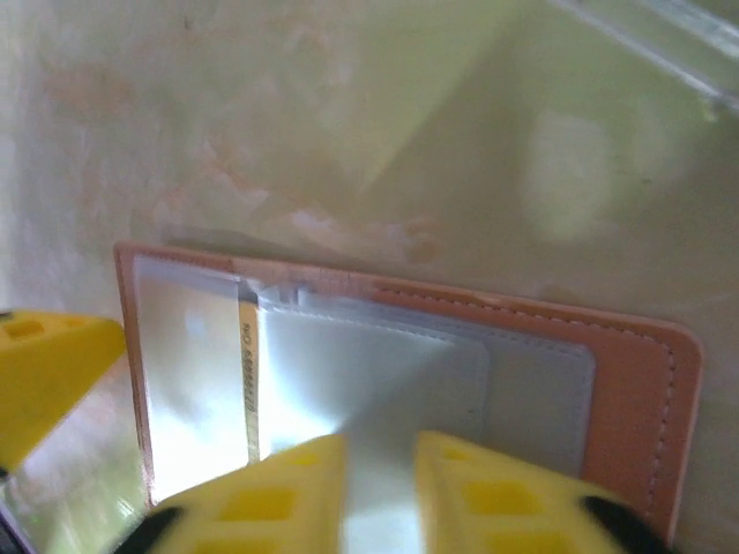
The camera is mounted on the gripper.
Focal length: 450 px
Operator: Robot gripper question: is the card holder at pixel (x=647, y=382) within 3 cm of the fingertips in a straight line?
Robot: No.
Operator: To back the gripper away from the credit card at pixel (x=248, y=382) along the image's horizontal axis, should it move left or right?
Robot: Right.
Operator: To get the credit card at pixel (x=248, y=382) over to the card holder at pixel (x=647, y=382), would it have to move closer to the camera or farther from the camera?
Robot: Closer.
